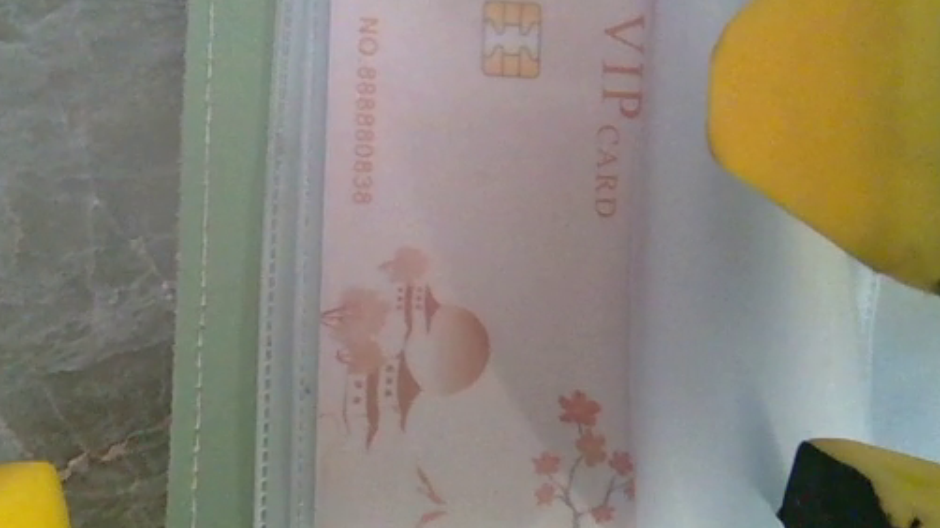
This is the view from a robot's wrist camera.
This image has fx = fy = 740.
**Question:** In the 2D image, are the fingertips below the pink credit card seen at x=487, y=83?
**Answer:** yes

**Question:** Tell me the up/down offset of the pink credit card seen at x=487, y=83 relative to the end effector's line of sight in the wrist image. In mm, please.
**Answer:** up by 41

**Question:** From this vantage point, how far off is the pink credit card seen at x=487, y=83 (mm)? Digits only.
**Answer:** 108

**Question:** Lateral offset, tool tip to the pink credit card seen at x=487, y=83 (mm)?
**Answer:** right by 9

